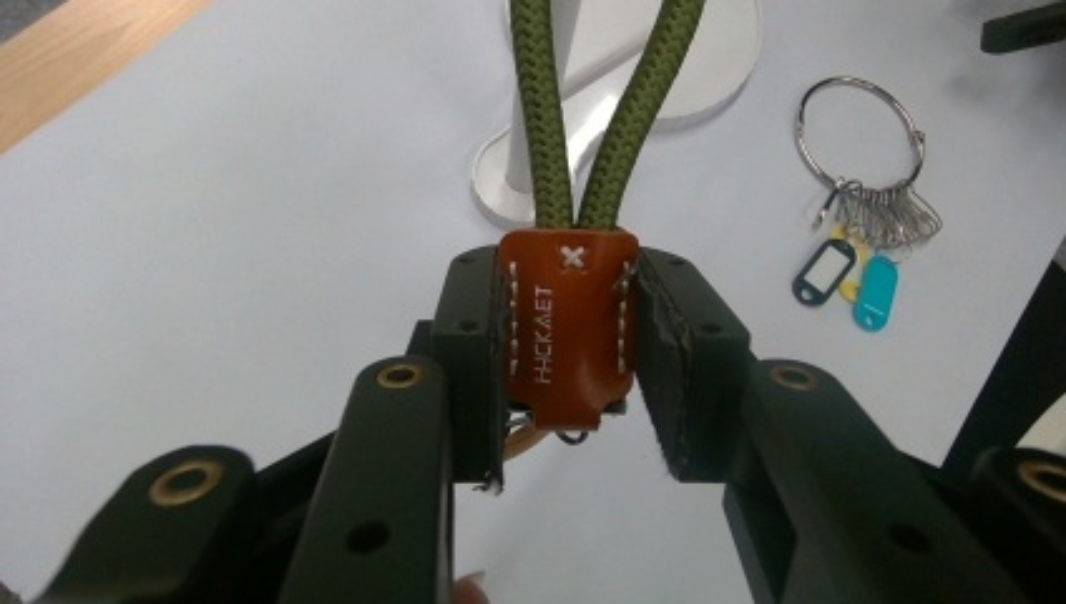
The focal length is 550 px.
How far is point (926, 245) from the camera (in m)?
0.34
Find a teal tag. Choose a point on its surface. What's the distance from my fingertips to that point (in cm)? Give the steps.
Where the fingertips would meet: pixel (557, 278), depth ≈ 10.8 cm
Teal tag: pixel (878, 275), depth ≈ 32.1 cm
Forward = object depth - fingertip depth = 32.1 - 10.8 = 21.3 cm
Right of the fingertips ≈ 20.0 cm
Down from the fingertips ≈ -1.1 cm
Distance = sqrt(forward^2 + right^2 + down^2) = sqrt(21.3^2 + 20.0^2 + (-1.1)^2) = 29.2 cm
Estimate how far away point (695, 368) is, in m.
0.08
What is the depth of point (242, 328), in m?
0.28
